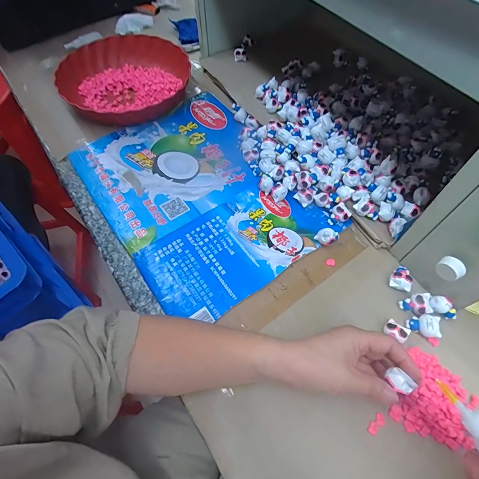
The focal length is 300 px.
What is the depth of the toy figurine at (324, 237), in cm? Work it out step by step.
Edges: (318, 230), (333, 241)
Real size ≈ 2.6 cm
Size in pixels = √((333 − 318)² + (241 − 230)²) = 19 px
Depth = focal length × real size / size in pixels = 300 × 2.6 / 19 = 41.1 cm
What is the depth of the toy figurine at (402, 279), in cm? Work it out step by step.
Edges: (404, 267), (397, 290)
Real size ≈ 3.1 cm
Size in pixels = √((404 − 397)² + (290 − 267)²) = 24 px
Depth = focal length × real size / size in pixels = 300 × 3.1 / 24 = 38.8 cm
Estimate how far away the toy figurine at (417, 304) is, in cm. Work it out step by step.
Edges: (398, 306), (429, 302)
Real size ≈ 3.8 cm
Size in pixels = √((429 − 398)² + (306 − 302)²) = 31 px
Depth = focal length × real size / size in pixels = 300 × 3.8 / 31 = 36.8 cm
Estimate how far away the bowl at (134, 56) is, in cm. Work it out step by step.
Edges: (54, 76), (190, 76)
Real size ≈ 26.2 cm
Size in pixels = 190 − 54 = 136 px
Depth = focal length × real size / size in pixels = 300 × 26.2 / 136 = 57.8 cm
